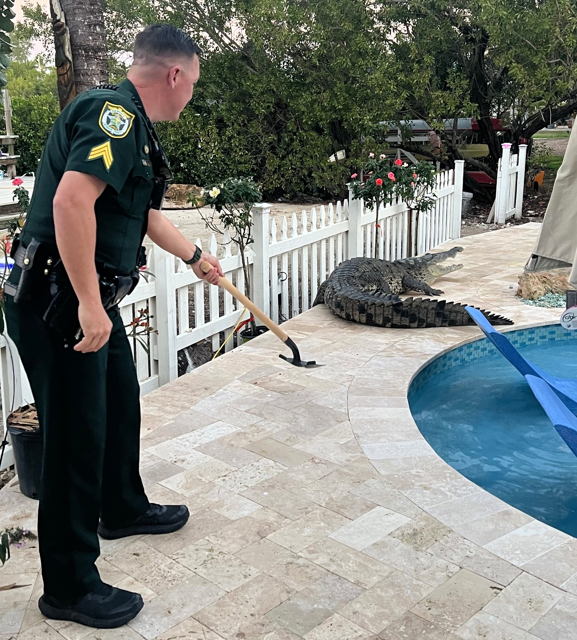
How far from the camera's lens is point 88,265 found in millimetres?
2043

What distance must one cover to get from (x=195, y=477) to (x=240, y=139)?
42.0 ft

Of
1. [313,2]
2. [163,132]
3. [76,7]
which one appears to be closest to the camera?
[76,7]

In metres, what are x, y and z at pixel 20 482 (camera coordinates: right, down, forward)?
(-1.26, 0.76, 3.13)

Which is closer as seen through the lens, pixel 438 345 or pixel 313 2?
pixel 438 345

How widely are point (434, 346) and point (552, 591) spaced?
2963 mm

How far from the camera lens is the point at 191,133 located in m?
15.1

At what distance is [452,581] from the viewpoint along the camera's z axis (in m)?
2.44

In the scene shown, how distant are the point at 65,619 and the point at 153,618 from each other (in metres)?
0.30

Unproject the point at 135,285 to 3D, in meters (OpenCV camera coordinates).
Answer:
(-0.55, -0.13, 2.40)

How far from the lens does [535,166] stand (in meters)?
15.5

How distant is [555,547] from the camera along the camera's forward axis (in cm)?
264

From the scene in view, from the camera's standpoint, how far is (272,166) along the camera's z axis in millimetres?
14875

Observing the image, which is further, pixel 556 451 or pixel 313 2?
pixel 313 2

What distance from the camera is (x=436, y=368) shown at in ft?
16.7

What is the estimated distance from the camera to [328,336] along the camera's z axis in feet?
18.0

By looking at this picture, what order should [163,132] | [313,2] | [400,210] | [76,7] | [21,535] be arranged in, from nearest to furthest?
[21,535] < [76,7] < [400,210] < [313,2] < [163,132]

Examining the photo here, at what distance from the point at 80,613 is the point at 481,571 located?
144 cm

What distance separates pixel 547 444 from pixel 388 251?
14.2 feet

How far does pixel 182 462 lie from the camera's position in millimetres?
3404

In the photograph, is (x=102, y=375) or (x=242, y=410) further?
(x=242, y=410)

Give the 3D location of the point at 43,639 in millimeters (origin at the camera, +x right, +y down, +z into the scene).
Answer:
(-797, 1040, 2174)

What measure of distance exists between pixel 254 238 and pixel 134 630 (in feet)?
12.9
